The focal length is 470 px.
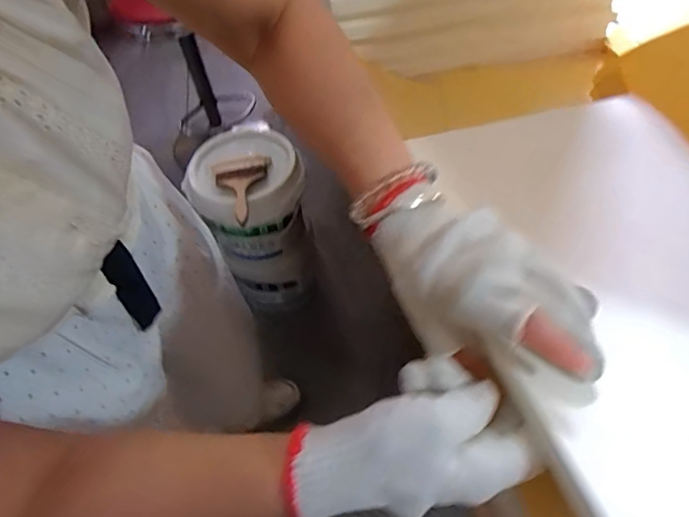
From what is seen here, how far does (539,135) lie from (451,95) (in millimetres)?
218

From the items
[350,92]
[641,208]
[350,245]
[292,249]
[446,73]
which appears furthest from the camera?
[350,245]

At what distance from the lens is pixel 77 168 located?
0.277 m

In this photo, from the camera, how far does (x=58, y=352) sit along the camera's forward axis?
43.7 centimetres

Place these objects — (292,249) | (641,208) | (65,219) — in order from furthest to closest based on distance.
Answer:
1. (292,249)
2. (641,208)
3. (65,219)

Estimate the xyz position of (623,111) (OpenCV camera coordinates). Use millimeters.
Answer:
(274, -145, 467)

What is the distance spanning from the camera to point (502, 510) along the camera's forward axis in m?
0.309

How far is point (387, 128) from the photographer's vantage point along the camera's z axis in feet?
1.088

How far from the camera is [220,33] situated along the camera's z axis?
0.331m

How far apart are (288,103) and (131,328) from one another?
0.313 metres

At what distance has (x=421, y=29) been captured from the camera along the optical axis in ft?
1.994

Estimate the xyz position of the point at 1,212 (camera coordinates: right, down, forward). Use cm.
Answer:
(-17.8, -2.4, 24.6)

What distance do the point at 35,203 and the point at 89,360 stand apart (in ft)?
0.831

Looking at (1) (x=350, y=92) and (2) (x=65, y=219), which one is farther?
(1) (x=350, y=92)

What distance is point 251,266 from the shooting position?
122.5 centimetres

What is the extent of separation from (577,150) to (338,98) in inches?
9.65

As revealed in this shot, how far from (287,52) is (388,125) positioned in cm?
8.6

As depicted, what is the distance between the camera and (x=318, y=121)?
1.139 feet

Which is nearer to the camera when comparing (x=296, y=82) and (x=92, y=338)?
(x=296, y=82)

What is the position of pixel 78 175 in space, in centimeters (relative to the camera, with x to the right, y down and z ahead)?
(-15.6, -4.9, 27.9)

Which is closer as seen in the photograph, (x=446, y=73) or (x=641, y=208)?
(x=641, y=208)

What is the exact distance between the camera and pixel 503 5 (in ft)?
1.984

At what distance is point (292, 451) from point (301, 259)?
99.5cm
